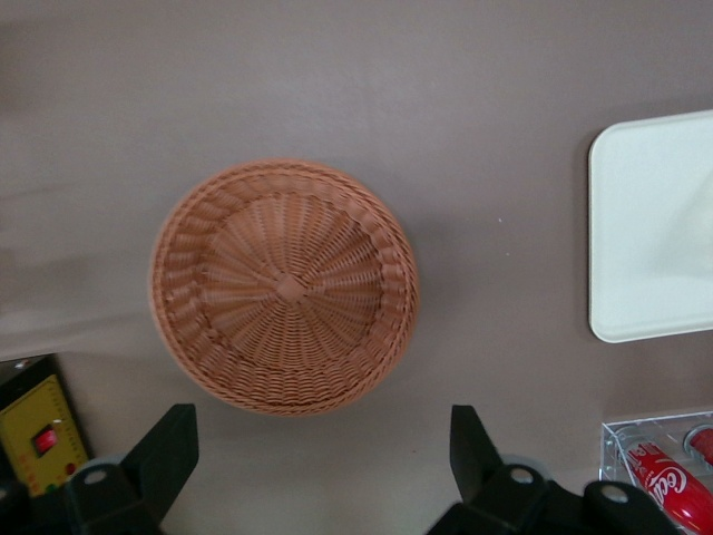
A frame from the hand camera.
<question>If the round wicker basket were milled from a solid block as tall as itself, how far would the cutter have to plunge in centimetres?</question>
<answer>4.5</answer>
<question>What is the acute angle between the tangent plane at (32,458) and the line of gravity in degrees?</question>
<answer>1</answer>
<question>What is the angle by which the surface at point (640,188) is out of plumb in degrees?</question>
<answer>90</answer>
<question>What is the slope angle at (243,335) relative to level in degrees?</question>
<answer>4</answer>
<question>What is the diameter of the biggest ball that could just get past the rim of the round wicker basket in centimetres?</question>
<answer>27.3</answer>
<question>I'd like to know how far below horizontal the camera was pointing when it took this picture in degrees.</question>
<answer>76</answer>
